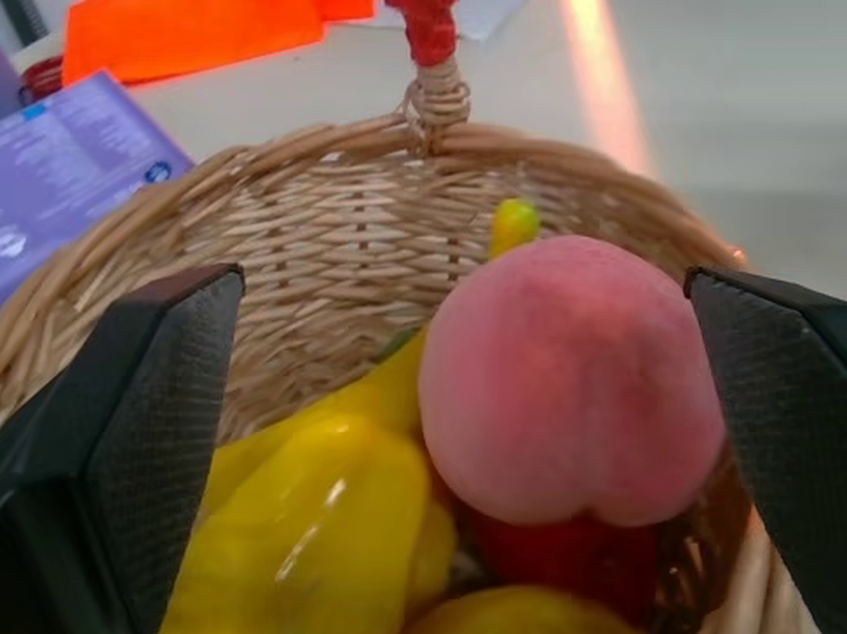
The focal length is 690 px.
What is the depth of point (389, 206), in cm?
24.1
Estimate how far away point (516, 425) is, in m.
0.14
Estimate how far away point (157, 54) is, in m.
0.56
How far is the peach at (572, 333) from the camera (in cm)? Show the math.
Real size ≈ 6.0 cm
Edges: (572, 236), (572, 514)
Apparent size = 514 − 236 = 278 px
Depth = focal length × real size ÷ apparent size = 690 × 6.0 ÷ 278 = 14.9 cm
